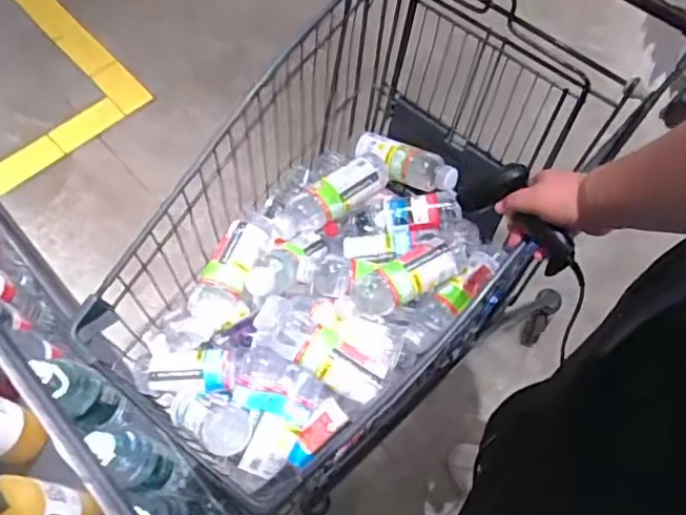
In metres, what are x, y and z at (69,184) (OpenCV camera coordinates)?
(-0.773, -0.209, 1.892)

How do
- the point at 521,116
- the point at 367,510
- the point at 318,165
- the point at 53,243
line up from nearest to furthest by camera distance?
the point at 521,116
the point at 318,165
the point at 367,510
the point at 53,243

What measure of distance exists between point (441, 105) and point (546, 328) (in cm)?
75.4

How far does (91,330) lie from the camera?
0.814 meters

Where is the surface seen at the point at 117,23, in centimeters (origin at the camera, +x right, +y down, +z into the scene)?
(-69.1, -72.7, 204.0)

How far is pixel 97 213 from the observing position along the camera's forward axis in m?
1.858

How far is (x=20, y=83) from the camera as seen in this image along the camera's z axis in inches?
77.57

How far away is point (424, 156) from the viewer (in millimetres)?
1041

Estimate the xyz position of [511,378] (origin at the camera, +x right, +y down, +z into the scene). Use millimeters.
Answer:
(429, 308, 1526)

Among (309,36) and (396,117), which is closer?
(309,36)

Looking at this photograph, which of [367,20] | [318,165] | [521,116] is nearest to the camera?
[521,116]

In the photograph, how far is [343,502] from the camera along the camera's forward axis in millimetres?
1429

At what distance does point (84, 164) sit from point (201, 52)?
1.652 feet

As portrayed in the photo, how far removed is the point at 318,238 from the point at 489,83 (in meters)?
0.375

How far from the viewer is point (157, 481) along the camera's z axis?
4.068ft

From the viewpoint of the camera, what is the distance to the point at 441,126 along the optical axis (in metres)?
1.032

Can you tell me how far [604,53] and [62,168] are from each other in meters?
1.694

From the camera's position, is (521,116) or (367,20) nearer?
(521,116)

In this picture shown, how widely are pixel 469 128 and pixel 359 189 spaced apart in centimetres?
20.5

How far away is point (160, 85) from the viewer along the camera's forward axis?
6.703 ft

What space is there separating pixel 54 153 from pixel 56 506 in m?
1.374

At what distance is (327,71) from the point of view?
1.020 metres
